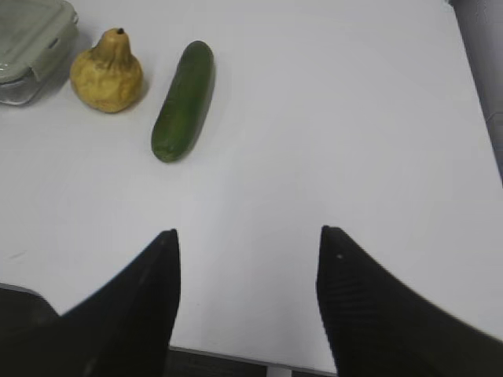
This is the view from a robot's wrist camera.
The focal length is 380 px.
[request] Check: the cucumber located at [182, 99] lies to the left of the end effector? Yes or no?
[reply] yes
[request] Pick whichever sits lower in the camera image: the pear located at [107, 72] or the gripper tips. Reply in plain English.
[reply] The gripper tips are lower in the camera image.
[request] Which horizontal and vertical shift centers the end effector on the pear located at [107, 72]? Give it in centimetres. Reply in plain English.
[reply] You'd go 13.6 centimeters to the left and 0.6 centimeters up.
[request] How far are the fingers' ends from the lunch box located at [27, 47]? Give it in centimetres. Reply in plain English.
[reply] Estimated at 38.2 centimeters.
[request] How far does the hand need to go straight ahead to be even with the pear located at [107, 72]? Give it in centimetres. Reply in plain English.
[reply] The pear located at [107, 72]: 29.7 centimeters.
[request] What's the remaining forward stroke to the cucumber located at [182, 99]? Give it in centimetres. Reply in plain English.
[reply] Still 29.9 centimeters.
